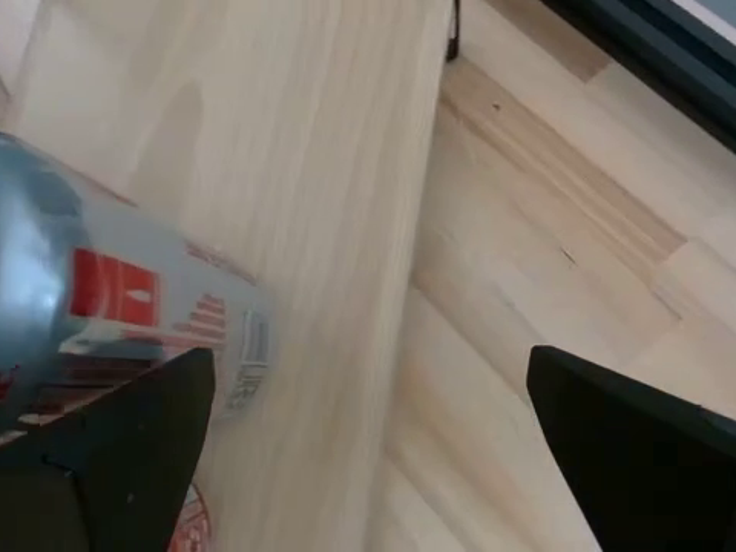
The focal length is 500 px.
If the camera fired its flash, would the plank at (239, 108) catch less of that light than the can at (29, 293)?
yes
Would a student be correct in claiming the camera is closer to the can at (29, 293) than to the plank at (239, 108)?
yes
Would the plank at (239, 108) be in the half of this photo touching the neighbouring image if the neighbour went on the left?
yes
